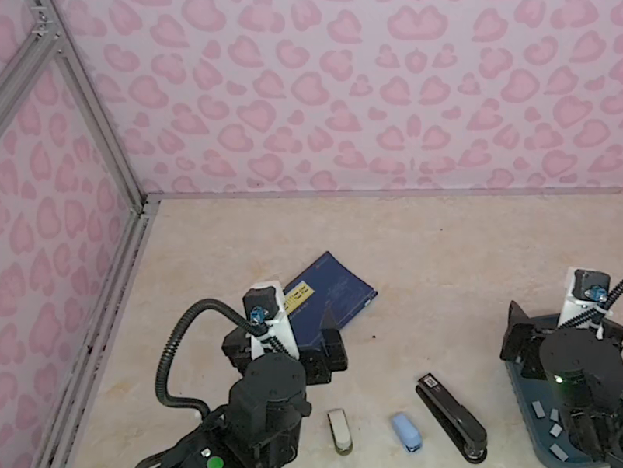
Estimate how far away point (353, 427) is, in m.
0.91
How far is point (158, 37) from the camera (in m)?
1.00
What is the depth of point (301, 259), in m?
1.13
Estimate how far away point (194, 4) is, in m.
0.95
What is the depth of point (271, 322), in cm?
62.0
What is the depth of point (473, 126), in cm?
114.2
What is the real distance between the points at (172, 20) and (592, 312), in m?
0.81
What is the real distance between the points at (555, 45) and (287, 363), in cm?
75.7
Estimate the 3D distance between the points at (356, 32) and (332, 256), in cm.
40.5
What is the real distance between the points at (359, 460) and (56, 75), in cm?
81.3
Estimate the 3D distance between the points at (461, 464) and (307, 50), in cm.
73.1
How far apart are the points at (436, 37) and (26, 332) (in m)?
0.83
